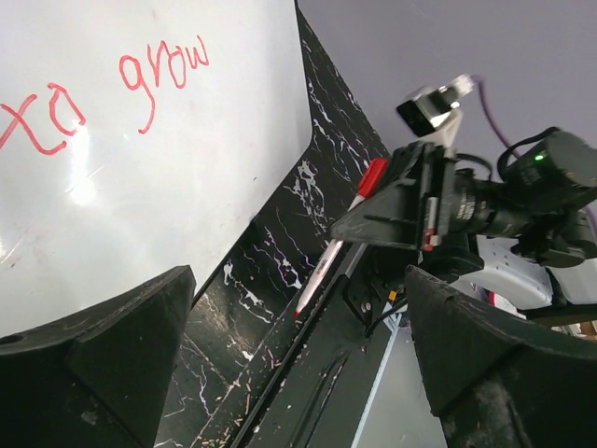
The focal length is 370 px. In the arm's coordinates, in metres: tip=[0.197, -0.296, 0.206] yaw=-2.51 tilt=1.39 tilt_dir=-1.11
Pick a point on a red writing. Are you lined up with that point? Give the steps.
Red writing: at (135, 81)
Going straight down, the gripper lands at: (120, 334)
Gap right in the image ≈ -0.062 m (measured in the arm's xy plane; from this camera angle, the point appears right of the landing spot)
Gap up in the image ≈ 0.122 m
Image right, in the arm's axes = (cos(yaw), sin(yaw)) = (cos(-2.51), sin(-2.51)) = (-0.807, -0.590)
Image up, in the arm's axes = (-sin(yaw), cos(yaw)) = (0.590, -0.807)
Move = gap right * image right + gap up * image up = -0.062 * (-0.807, -0.590) + 0.122 * (0.590, -0.807) = (0.122, -0.062) m
New position = tip + move = (0.197, -0.296) + (0.122, -0.062) = (0.319, -0.358) m
Length of the move = sqrt(0.122^2 + (-0.062)^2) = 0.137 m
Lined up (within 0.02 m)? 0.137 >= 0.02, so no
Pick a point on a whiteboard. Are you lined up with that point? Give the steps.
Whiteboard: at (142, 159)
Going straight down, the gripper lands at: (120, 334)
Gap right in the image ≈ -0.042 m (measured in the arm's xy plane; from this camera angle, the point appears right of the landing spot)
Gap up in the image ≈ 0.089 m
Image right, in the arm's axes = (cos(yaw), sin(yaw)) = (cos(-2.51), sin(-2.51)) = (-0.807, -0.590)
Image up, in the arm's axes = (-sin(yaw), cos(yaw)) = (0.590, -0.807)
Move = gap right * image right + gap up * image up = -0.042 * (-0.807, -0.590) + 0.089 * (0.590, -0.807) = (0.086, -0.047) m
New position = tip + move = (0.197, -0.296) + (0.086, -0.047) = (0.283, -0.343) m
Length of the move = sqrt(0.086^2 + (-0.047)^2) = 0.098 m
Lined up (within 0.02 m)? 0.098 >= 0.02, so no
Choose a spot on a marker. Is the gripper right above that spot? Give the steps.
Marker: at (369, 181)
Going straight down, the gripper lands at: (120, 334)
Gap right in the image ≈ 0.148 m
Gap up in the image ≈ 0.141 m
Image right, in the arm's axes = (cos(yaw), sin(yaw)) = (cos(-2.51), sin(-2.51)) = (-0.807, -0.590)
Image up, in the arm's axes = (-sin(yaw), cos(yaw)) = (0.590, -0.807)
Move = gap right * image right + gap up * image up = 0.148 * (-0.807, -0.590) + 0.141 * (0.590, -0.807) = (-0.036, -0.201) m
New position = tip + move = (0.197, -0.296) + (-0.036, -0.201) = (0.161, -0.497) m
Length of the move = sqrt((-0.036)^2 + (-0.201)^2) = 0.204 m
Lined up (within 0.02 m)? 0.204 >= 0.02, so no
